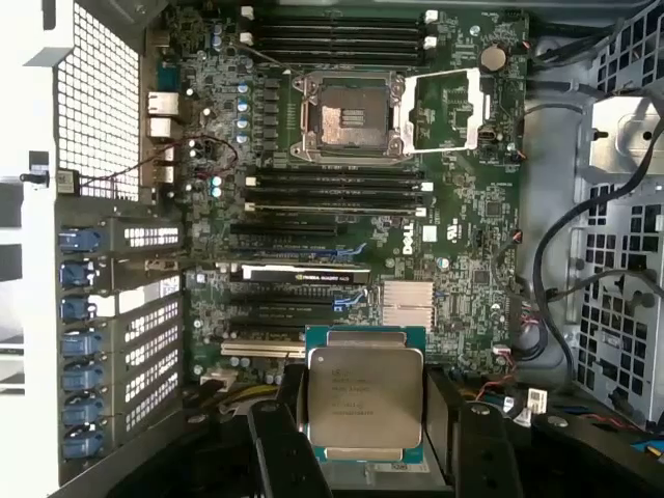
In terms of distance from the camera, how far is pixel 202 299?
0.36 m

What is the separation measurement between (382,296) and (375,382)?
202 mm

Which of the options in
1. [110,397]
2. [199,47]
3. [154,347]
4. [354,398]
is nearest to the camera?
[354,398]

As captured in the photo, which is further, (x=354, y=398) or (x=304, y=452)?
(x=354, y=398)

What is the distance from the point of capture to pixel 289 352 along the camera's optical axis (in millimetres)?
345

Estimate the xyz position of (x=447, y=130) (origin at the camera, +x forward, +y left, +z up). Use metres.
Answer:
(0.345, -0.097, 0.105)

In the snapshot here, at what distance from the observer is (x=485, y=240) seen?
1.152 ft

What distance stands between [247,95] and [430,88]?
0.15m

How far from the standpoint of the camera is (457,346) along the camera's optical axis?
0.36 meters

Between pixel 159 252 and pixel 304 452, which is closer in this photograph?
pixel 304 452

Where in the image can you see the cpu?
(363,395)

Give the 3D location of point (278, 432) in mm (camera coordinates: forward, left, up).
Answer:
(99, 13, -43)

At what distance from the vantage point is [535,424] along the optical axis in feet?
0.35

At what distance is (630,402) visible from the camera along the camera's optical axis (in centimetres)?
29.6

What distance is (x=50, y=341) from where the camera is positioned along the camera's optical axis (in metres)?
0.21

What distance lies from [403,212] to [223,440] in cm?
27.2

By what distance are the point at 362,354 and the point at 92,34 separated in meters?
0.26

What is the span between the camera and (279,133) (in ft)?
1.14
